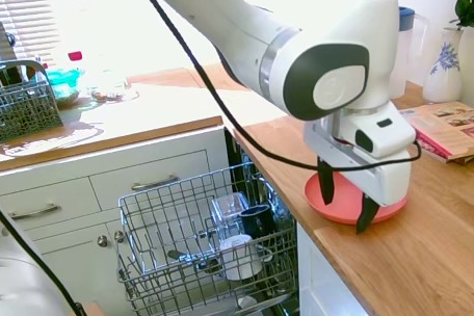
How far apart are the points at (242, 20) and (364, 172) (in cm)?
24.7
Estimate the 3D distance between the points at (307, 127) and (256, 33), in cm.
20.9
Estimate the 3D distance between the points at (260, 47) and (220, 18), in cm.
5.5
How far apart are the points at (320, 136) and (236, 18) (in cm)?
22.2
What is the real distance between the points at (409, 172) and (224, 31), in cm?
28.5
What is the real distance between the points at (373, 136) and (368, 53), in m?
0.099
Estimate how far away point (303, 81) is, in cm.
41.0
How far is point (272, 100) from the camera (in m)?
0.451
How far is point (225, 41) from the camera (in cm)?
47.0
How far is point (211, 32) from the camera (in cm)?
45.4
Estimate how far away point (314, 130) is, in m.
0.625
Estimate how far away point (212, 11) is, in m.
0.435
